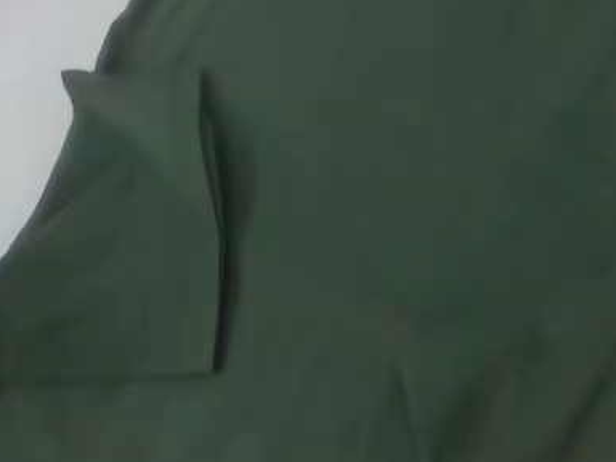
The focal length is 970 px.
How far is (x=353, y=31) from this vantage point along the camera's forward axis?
47.8cm

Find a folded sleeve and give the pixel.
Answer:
(135, 247)

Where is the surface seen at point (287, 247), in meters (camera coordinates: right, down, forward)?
(-0.009, 0.008, 0.434)

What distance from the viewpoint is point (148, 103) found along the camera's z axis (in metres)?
0.530

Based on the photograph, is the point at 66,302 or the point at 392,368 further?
the point at 66,302

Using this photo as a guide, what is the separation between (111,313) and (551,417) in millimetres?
225

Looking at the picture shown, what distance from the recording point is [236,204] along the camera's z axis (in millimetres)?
464

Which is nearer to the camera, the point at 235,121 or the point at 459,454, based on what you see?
the point at 459,454

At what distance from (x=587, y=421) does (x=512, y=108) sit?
0.456ft

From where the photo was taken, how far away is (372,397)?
0.375m

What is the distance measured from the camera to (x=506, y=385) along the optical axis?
349mm

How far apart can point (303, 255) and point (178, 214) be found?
82mm

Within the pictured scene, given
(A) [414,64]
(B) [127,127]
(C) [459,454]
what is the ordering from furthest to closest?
(B) [127,127]
(A) [414,64]
(C) [459,454]

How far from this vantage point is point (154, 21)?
1.862ft

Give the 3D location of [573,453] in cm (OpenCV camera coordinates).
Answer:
(8.9, 7.5, 32.6)

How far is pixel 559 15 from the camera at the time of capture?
0.418 m

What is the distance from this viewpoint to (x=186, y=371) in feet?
1.405

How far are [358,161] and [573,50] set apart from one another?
100 mm
